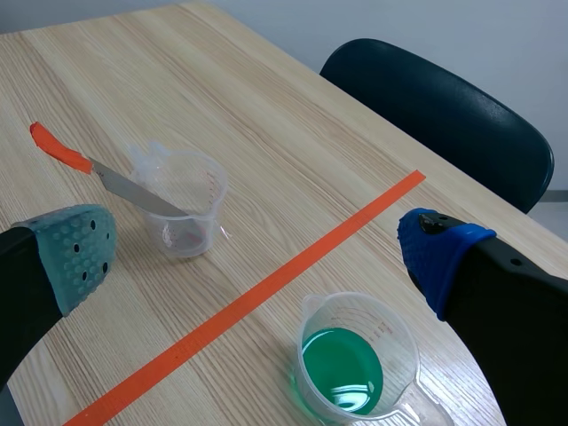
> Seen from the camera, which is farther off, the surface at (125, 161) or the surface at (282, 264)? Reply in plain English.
For the surface at (125, 161) versus the surface at (282, 264), the deeper object is the surface at (125, 161).
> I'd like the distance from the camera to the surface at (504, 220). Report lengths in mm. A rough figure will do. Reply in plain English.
The surface at (504, 220) has a depth from the camera of 488 millimetres.
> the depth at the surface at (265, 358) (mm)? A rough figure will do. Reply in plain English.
The distance from the camera to the surface at (265, 358) comes out to 324 millimetres.
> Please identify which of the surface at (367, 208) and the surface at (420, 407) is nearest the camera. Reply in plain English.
Out of the surface at (367, 208) and the surface at (420, 407), closest to the camera is the surface at (420, 407).
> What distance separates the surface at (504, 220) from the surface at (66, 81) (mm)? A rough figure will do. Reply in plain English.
The direct distance between the surface at (504, 220) and the surface at (66, 81) works out to 695 millimetres.
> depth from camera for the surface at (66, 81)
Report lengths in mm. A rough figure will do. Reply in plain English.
In this image, the depth of the surface at (66, 81) is roughly 542 millimetres.
